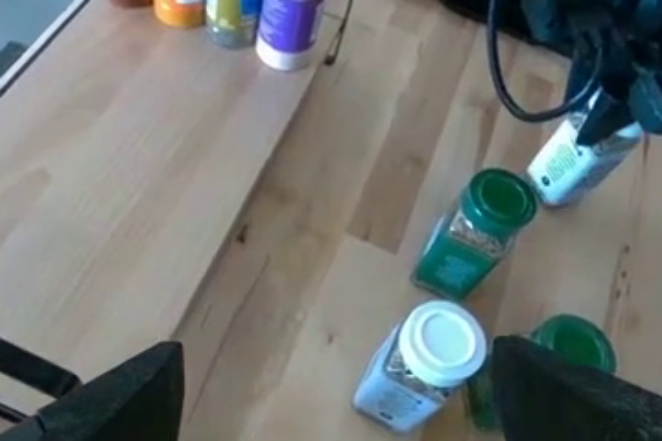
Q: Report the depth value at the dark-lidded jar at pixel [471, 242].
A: 15.2 inches
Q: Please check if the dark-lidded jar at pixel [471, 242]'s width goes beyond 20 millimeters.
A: yes
